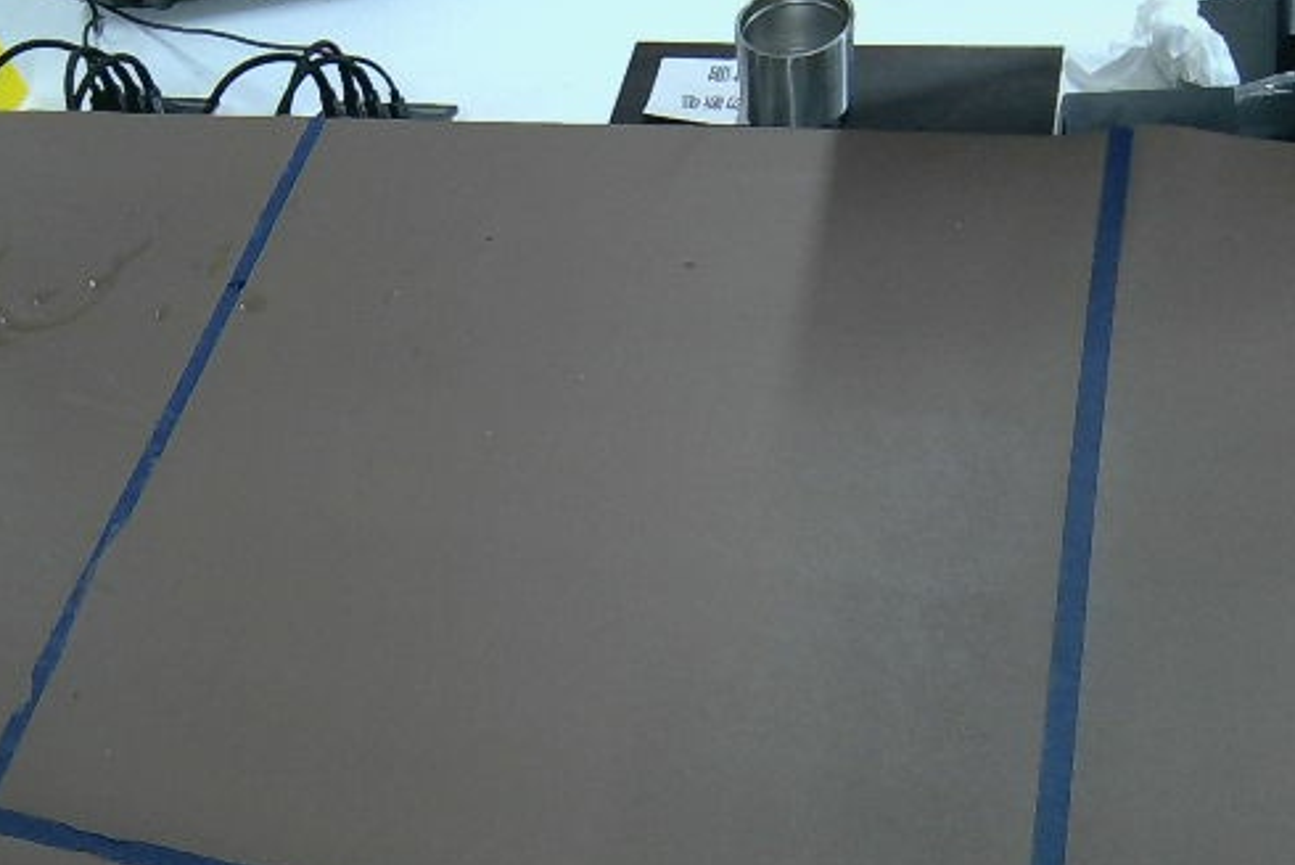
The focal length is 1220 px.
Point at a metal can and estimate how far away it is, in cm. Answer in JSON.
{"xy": [794, 59], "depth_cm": 58.0}
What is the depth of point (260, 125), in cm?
65.8
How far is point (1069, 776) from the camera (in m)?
0.410
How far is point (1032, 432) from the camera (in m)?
0.476
